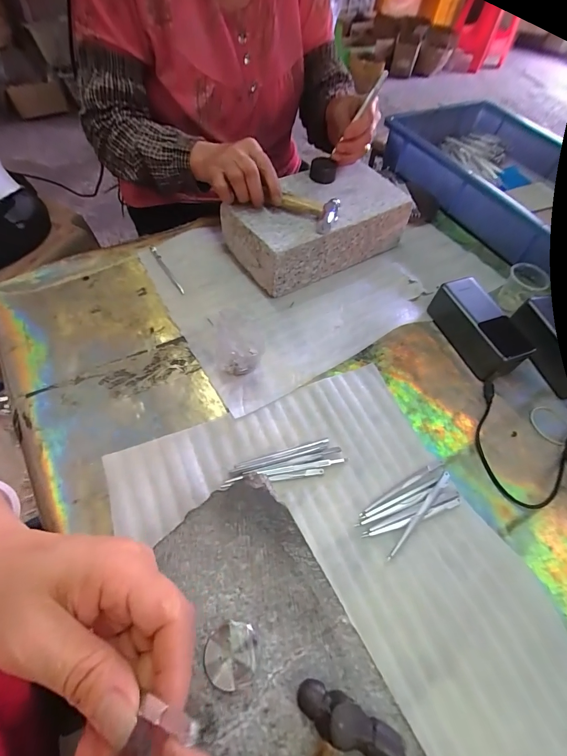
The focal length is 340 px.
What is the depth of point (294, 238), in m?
0.47
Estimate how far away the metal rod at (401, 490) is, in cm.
34.6
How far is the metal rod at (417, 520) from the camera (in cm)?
33.1
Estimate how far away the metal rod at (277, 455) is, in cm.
35.4
